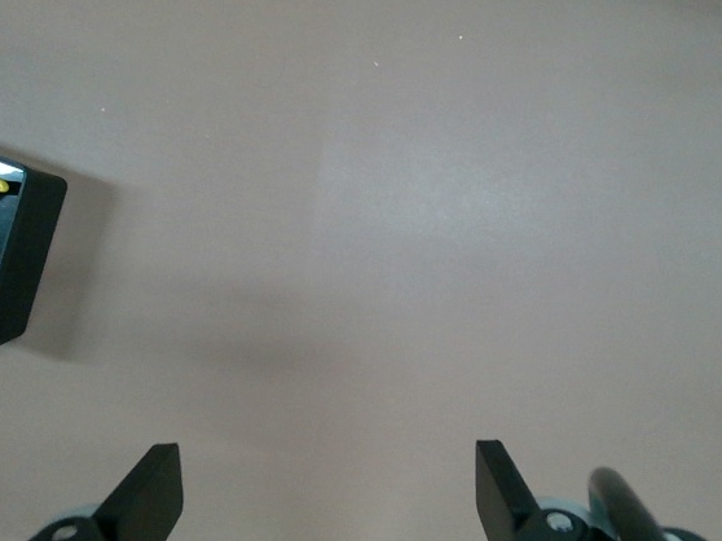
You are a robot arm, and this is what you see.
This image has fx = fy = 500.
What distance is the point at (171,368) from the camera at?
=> 681 mm
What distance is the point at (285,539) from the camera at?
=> 700 mm
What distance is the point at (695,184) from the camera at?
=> 665 mm
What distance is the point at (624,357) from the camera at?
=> 682 mm
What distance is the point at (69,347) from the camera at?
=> 678 mm
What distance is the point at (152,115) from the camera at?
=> 656 mm
